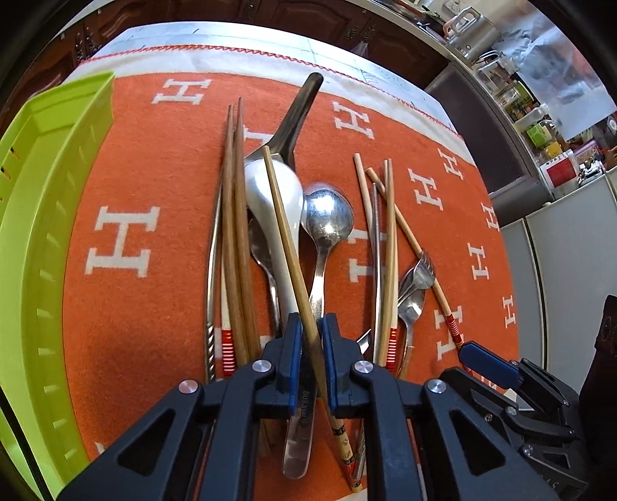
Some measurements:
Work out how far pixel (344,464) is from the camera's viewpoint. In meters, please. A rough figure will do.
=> Pixel (344,464) sits about 0.12 m away.
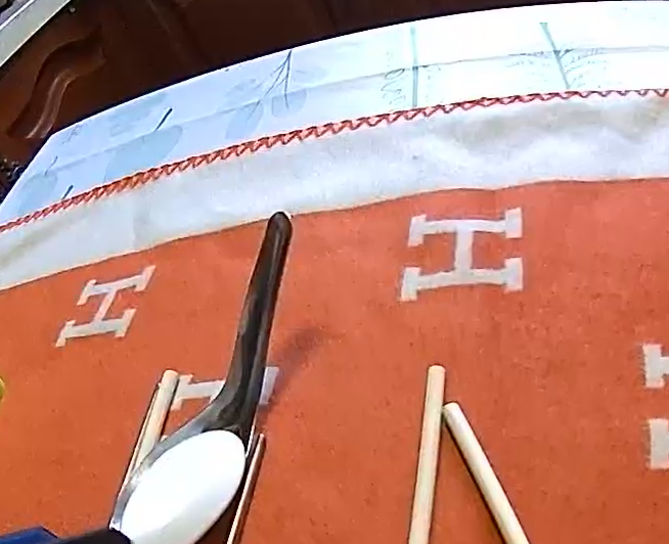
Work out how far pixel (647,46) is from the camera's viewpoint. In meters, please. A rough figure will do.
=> Pixel (647,46) sits about 0.32 m away.
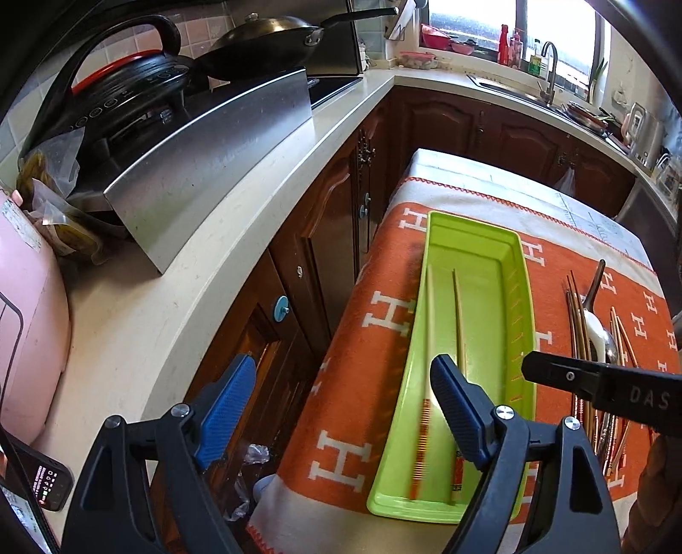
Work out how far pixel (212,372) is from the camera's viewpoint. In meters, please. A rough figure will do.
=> Pixel (212,372) sits about 0.23 m away.
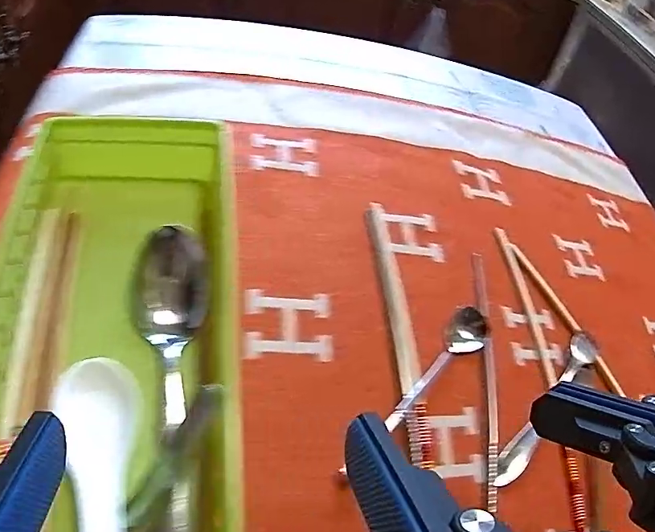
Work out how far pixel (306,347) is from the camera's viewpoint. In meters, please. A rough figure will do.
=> Pixel (306,347) sits about 0.27 m away.
